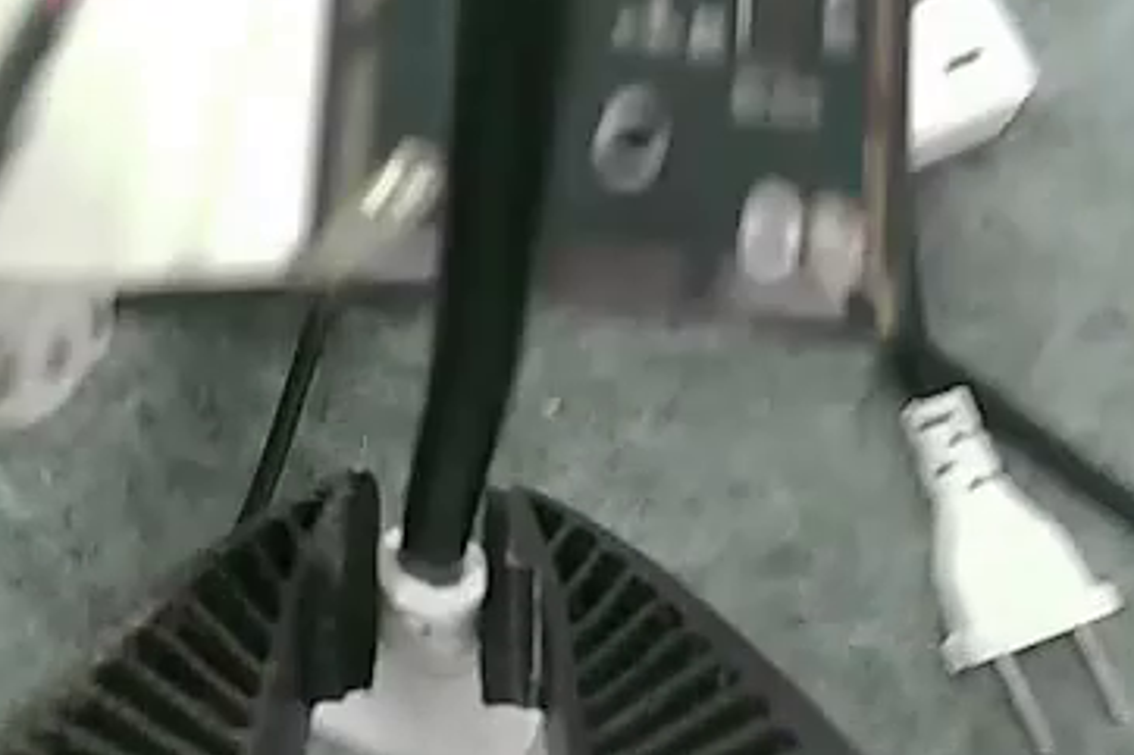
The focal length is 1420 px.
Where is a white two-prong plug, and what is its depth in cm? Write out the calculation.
Pixel: (1016, 587)
Endpoints: (945, 615), (1063, 527)
Span in pixels = √((1063 − 945)² + (615 − 527)²) = 147 px
Physical span ≈ 2.3 cm
Depth = focal length × physical span / span in pixels = 1420 × 2.3 / 147 = 22.2 cm
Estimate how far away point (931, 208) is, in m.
0.236
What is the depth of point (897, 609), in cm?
21.8
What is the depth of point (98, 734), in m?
0.095
